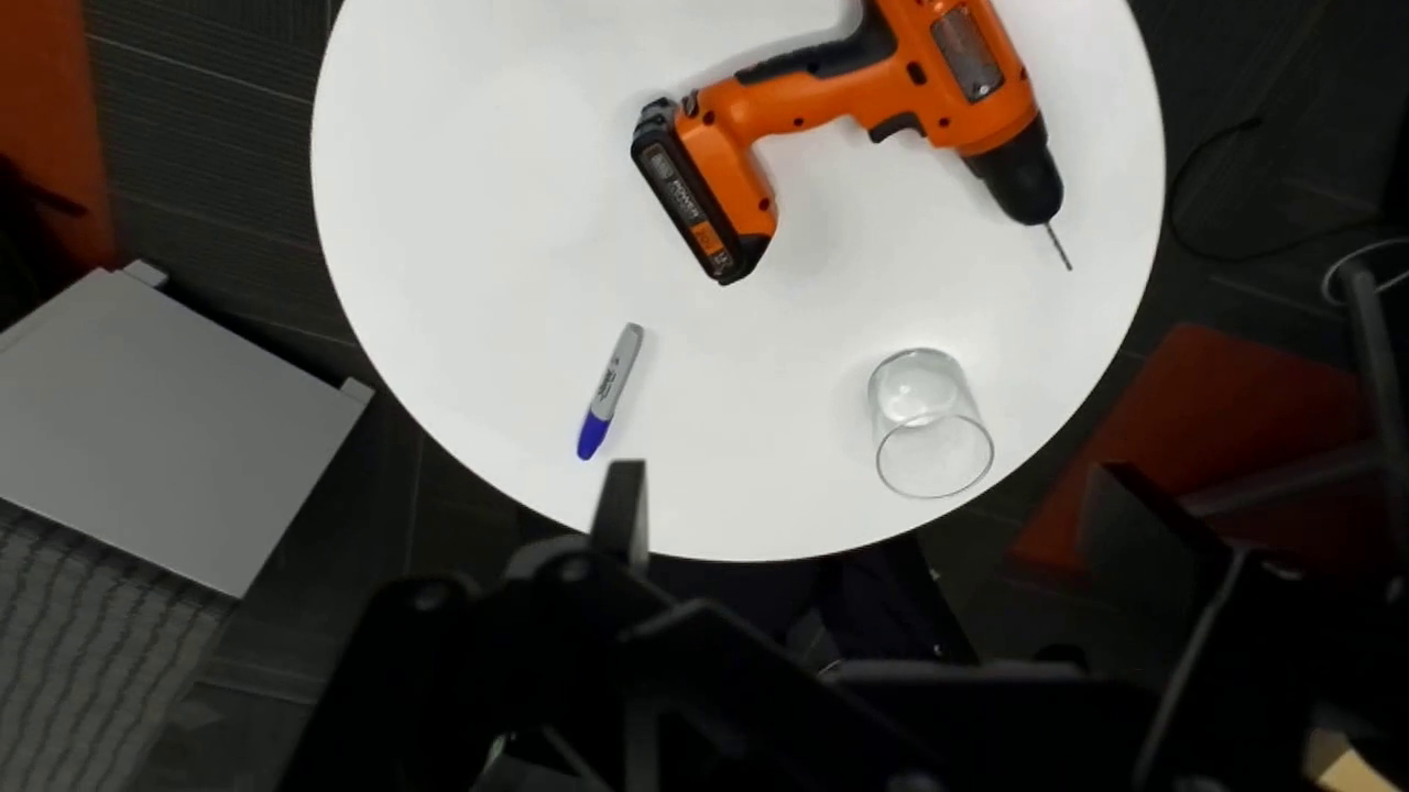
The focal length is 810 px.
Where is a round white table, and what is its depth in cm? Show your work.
Position in the image: (472, 198)
Edge pixels: (332, 280), (1146, 280)
Span in the image = 1146 - 332 = 814 px
Real span ≈ 60.9 cm
Distance = focal length × real span / span in the image = 810 × 60.9 / 814 = 60.6 cm
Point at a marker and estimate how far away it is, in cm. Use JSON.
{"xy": [611, 388], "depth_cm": 65.9}
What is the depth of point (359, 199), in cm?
57.8
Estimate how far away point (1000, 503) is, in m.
1.79
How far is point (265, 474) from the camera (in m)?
1.30
